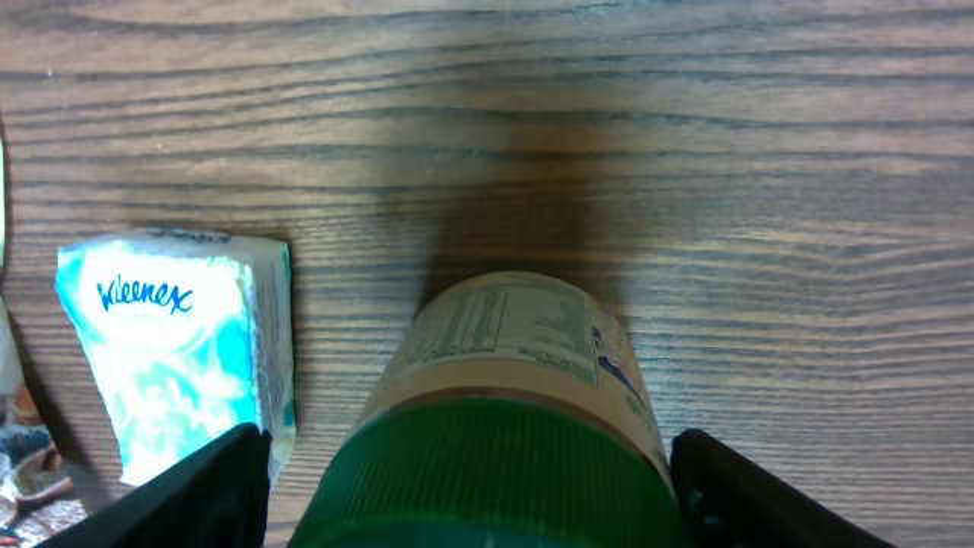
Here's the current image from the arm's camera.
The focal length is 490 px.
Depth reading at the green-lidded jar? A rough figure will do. roughly 3 in
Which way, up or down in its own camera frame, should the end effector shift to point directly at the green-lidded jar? up
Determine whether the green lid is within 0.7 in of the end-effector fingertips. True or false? false
